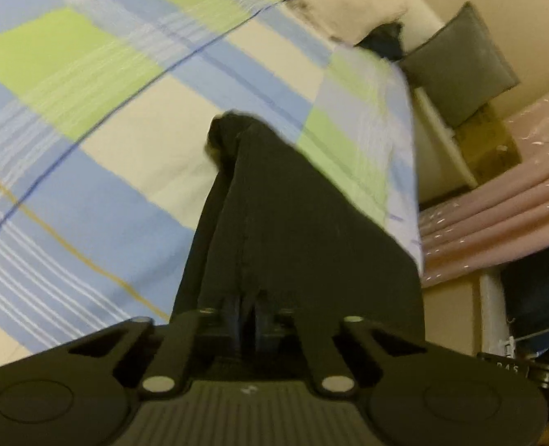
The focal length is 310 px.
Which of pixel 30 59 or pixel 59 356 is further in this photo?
pixel 30 59

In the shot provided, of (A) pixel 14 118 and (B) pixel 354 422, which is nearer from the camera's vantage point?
(B) pixel 354 422

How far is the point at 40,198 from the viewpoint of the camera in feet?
0.559

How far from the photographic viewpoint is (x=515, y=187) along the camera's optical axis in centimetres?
75.8

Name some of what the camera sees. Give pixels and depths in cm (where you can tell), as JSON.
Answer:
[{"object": "checked bedsheet", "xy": [62, 84], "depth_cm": 20.9}, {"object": "black garment", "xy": [275, 215]}]

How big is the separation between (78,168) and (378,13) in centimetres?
80.5

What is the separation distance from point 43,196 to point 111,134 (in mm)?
81

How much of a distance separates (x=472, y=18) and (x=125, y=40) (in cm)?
107.5

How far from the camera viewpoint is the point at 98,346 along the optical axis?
0.238ft

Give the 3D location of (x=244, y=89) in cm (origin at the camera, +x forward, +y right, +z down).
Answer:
(35.1, -3.4, -16.1)

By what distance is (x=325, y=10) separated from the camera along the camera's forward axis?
2.082 ft

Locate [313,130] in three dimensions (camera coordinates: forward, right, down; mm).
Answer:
(398, 52, -122)

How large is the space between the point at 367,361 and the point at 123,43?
355mm

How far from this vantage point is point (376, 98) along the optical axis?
597 millimetres

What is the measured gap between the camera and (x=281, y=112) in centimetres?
37.4

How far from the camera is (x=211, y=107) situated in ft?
1.008

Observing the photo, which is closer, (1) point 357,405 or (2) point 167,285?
(1) point 357,405

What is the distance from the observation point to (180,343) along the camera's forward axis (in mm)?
77
